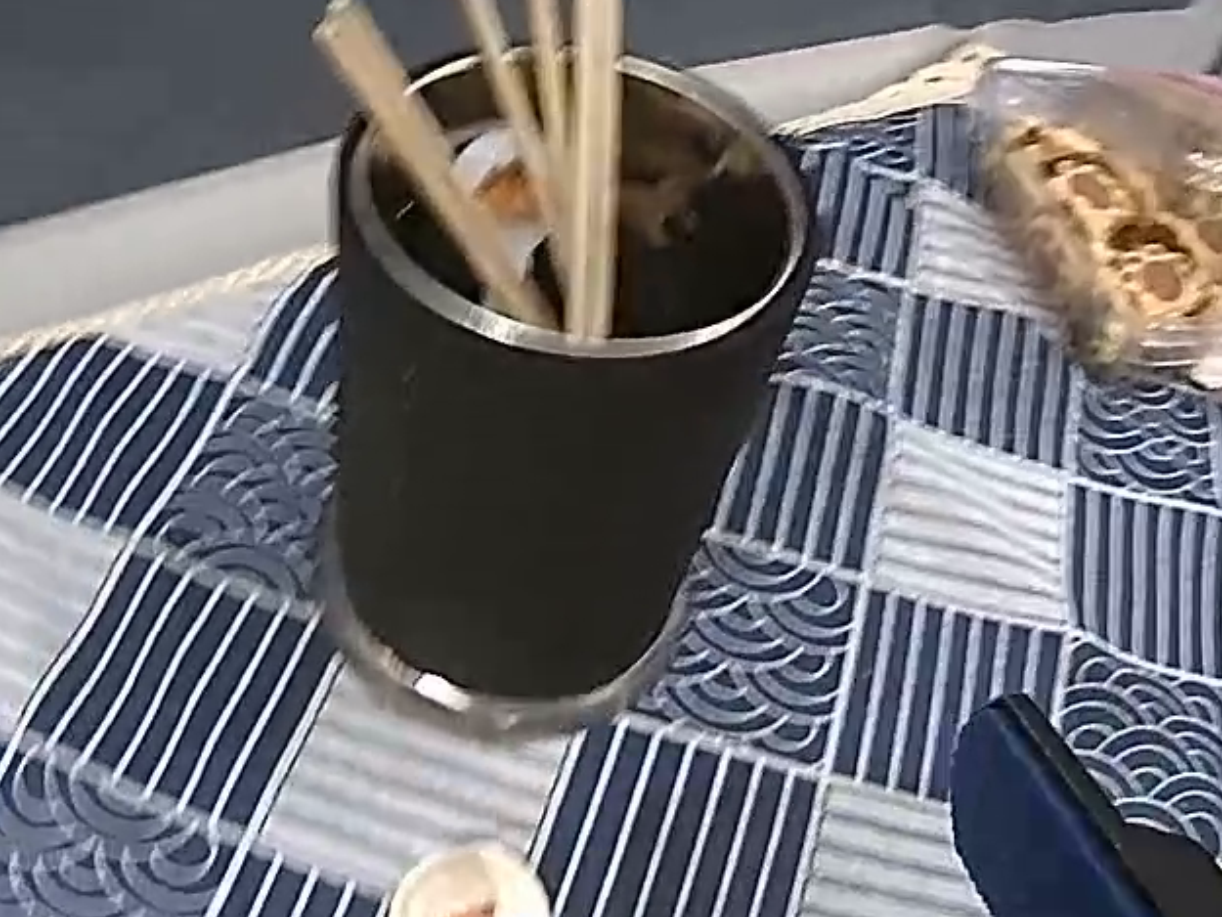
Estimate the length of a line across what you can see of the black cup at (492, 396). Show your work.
True size ≈ 9.4 cm
Edges: (339, 395), (763, 399)
Size in pixels = √((763 − 339)² + (399 − 395)²) = 424 px
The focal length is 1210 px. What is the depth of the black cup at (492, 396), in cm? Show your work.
Distance = focal length × true size ÷ size in pixels = 1210 × 9.4 ÷ 424 = 26.8 cm
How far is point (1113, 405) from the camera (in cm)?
43.6
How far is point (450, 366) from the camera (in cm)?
23.6
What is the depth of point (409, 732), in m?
0.335
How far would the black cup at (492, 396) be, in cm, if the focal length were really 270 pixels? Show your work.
Distance = focal length × true size ÷ size in pixels = 270 × 9.4 ÷ 424 = 6.0 cm
